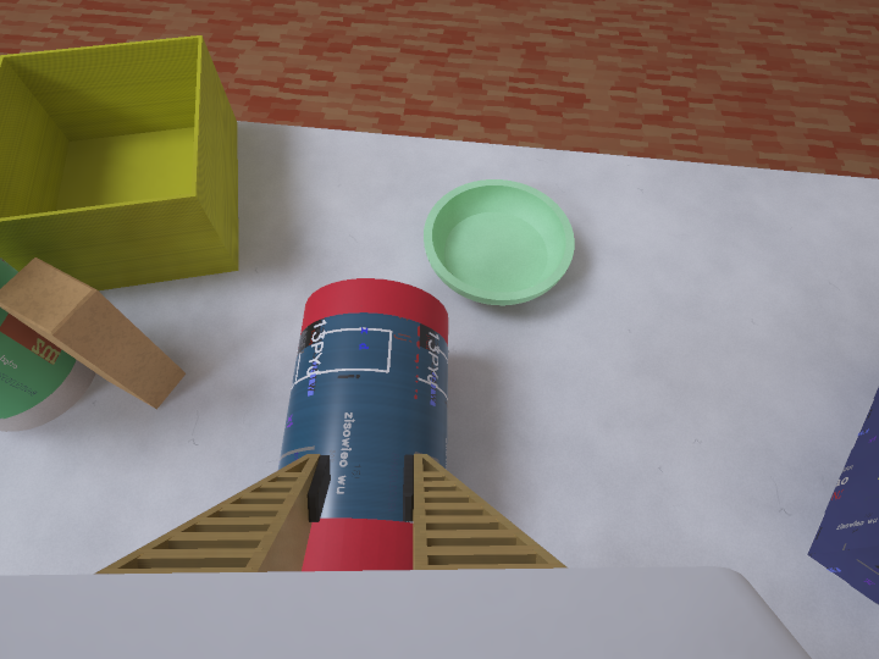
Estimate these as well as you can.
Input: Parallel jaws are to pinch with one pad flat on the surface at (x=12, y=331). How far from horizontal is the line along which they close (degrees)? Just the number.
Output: 0
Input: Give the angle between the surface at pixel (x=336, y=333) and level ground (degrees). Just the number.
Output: 20
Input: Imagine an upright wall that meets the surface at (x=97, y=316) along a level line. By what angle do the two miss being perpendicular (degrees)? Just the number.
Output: 90
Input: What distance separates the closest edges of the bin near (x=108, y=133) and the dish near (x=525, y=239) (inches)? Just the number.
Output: 3.8
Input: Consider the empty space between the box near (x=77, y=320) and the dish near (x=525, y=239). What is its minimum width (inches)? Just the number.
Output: 4.9
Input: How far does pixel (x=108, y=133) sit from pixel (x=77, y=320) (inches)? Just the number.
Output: 7.5
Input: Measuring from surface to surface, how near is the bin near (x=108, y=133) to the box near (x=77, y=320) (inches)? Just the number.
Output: 1.4
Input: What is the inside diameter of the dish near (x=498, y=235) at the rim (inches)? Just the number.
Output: 2.6
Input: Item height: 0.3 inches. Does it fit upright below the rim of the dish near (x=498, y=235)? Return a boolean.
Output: true
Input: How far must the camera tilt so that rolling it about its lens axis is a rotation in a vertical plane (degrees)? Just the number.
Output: 62
